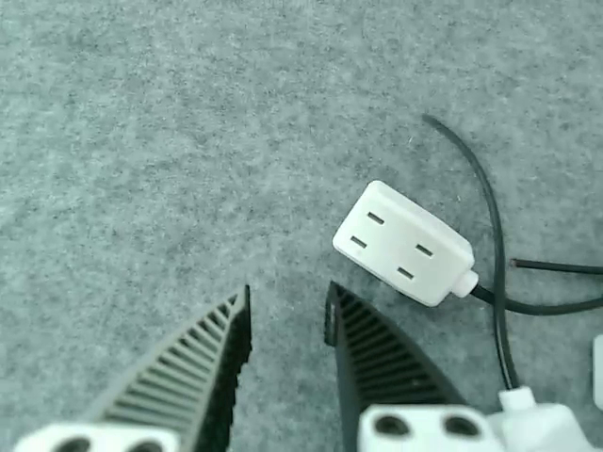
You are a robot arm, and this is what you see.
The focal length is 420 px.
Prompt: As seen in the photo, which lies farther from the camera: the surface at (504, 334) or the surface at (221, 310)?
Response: The surface at (504, 334).

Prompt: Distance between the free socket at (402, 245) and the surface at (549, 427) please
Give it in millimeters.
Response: About 82 millimeters.

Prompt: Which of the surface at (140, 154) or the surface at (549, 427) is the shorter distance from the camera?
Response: The surface at (549, 427).

